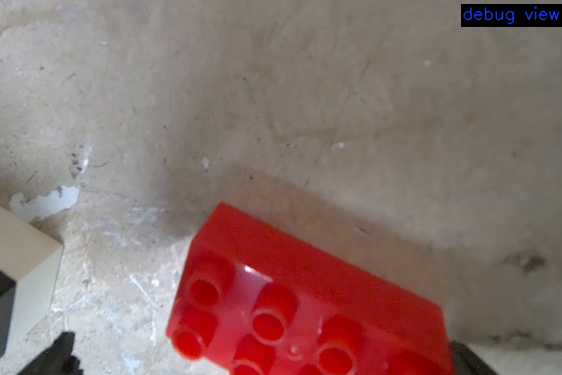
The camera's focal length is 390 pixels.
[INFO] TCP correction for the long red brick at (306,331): right by 0.5 inches; up by 0.4 inches
